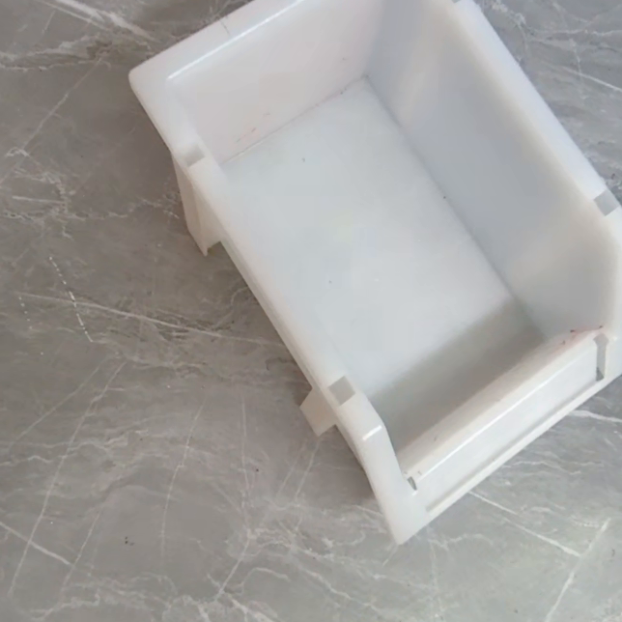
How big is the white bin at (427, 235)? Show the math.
True size: about 18.5 cm
Opposite edges: (244, 6), (547, 428)
Apparent size = sqrt((547 - 244)^2 + (428 - 6)^2) = 520 px
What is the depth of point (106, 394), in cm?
28.0
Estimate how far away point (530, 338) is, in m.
0.29
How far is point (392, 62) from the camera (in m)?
0.28
